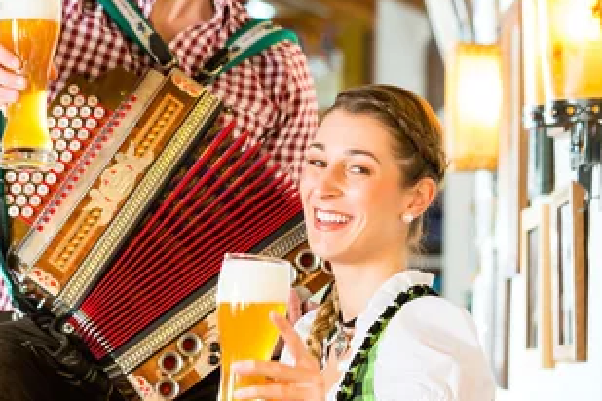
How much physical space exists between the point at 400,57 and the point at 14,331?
1272cm

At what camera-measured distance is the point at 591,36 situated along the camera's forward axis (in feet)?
9.59

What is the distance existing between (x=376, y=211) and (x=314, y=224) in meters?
0.09

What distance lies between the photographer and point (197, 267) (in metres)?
2.75

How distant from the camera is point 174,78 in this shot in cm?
272

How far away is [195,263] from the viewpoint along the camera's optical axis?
276 cm

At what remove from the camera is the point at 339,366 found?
2.27 metres

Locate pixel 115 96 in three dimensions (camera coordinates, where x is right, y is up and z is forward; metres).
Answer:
(-0.29, 0.16, 2.71)

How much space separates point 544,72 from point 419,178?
2.09ft

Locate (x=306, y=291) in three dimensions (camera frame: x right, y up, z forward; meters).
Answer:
(0.01, -0.14, 2.74)

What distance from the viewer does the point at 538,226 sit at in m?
3.65

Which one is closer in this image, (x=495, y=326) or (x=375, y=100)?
(x=375, y=100)

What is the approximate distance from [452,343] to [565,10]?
0.97m

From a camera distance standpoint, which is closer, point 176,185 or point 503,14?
point 176,185

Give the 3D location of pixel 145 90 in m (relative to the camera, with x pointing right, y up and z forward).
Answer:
(-0.24, 0.17, 2.71)

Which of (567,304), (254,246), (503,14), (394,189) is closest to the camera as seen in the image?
(394,189)

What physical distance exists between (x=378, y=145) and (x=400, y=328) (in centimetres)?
29

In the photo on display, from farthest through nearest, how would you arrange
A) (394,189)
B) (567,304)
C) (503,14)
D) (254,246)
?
(503,14), (567,304), (254,246), (394,189)

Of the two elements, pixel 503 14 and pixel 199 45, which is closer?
pixel 199 45

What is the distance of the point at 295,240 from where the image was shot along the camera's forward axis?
2778mm

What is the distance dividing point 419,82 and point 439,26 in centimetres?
937

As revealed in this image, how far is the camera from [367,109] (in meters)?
2.39

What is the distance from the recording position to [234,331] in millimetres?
1858
